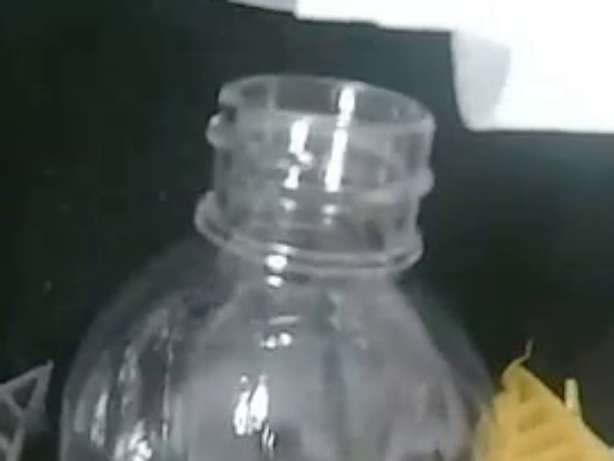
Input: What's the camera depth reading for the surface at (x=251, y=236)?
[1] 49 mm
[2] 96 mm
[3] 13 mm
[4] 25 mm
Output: 2
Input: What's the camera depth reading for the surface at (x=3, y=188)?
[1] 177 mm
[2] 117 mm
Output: 2
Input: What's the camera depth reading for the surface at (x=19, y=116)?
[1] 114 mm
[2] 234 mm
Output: 1
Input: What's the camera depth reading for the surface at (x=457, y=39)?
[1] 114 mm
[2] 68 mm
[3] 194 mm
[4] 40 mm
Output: 1
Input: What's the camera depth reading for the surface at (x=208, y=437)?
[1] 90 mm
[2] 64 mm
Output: 1
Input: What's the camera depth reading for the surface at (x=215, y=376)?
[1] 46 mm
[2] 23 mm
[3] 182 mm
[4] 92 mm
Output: 4
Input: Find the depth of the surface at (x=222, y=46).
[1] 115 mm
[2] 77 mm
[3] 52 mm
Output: 1
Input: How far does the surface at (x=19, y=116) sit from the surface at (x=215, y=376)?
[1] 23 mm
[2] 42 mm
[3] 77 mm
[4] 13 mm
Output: 2
